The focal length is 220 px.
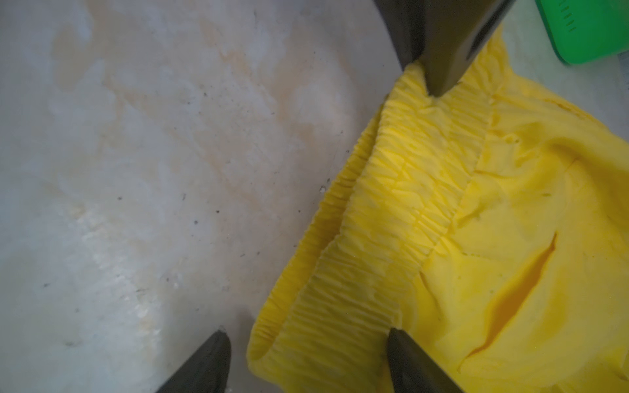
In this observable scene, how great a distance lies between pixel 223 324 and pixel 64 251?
0.238ft

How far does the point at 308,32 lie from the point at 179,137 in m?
0.10

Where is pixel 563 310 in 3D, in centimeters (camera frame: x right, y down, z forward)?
(15.0, 5.8, 13.0)

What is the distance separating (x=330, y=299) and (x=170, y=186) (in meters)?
0.09

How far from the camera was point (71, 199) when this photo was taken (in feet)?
0.31

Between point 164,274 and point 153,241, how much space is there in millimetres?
15

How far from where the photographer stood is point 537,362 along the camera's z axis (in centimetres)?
13.4

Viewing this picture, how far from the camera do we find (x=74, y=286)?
3.61 inches

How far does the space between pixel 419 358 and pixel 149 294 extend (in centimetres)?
11.3

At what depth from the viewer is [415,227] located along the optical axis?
0.271 ft

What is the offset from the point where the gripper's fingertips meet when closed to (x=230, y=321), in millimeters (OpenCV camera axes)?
(-45, 4, 16)

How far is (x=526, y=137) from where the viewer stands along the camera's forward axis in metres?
0.12

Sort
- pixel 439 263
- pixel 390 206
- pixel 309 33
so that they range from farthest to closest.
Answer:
pixel 309 33 > pixel 439 263 > pixel 390 206

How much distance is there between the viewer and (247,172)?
120 mm

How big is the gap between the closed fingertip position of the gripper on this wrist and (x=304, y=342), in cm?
1.7

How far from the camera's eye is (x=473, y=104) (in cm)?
10.0

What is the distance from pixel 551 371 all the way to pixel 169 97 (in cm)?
27.5

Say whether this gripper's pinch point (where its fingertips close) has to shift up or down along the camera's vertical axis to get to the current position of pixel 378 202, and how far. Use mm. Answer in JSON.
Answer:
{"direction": "up", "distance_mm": 52}

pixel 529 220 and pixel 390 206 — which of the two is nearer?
pixel 390 206

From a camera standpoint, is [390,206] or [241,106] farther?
[241,106]

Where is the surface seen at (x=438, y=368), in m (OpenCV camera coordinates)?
(0.040, 0.048, 0.069)

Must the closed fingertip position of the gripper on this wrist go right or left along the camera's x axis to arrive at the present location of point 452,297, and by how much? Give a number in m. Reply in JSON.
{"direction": "right", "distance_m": 0.066}

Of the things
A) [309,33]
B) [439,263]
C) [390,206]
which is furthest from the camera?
[309,33]

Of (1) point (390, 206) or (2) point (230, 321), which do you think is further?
(2) point (230, 321)

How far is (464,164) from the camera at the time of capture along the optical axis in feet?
0.30

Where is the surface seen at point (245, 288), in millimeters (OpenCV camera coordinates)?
(-34, 41, 115)

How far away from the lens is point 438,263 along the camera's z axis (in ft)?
0.35
